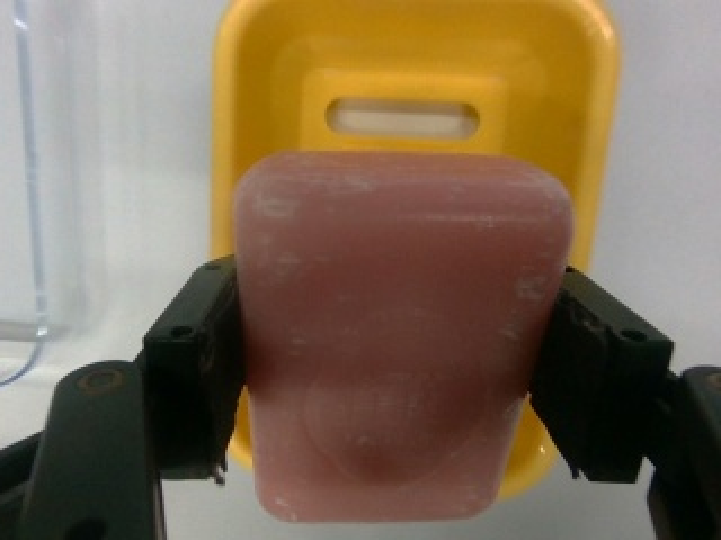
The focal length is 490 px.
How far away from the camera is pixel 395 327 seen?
0.228 feet

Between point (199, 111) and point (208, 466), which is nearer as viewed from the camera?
point (208, 466)

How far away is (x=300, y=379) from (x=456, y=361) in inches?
0.92

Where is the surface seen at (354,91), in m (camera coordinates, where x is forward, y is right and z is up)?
(0.137, -0.002, 0.050)

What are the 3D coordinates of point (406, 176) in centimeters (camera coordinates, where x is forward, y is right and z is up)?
(6.8, 0.6, 1.3)

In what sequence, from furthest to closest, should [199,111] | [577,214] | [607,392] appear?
[199,111]
[577,214]
[607,392]

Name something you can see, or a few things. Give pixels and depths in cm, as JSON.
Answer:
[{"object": "soap bar", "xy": [402, 338], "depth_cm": 7.0}]

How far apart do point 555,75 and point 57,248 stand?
0.160 m

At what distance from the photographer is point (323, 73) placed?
13.5cm

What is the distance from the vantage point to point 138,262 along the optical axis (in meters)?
0.160

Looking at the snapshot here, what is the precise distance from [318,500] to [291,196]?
52 mm

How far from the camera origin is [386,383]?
73 millimetres

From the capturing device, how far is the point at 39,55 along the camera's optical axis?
0.149 metres

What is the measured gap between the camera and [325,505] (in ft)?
0.276

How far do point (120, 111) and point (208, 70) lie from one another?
3.2 cm

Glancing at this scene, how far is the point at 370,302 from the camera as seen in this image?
0.225 ft

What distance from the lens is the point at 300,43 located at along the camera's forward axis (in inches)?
5.04

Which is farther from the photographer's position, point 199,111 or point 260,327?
point 199,111
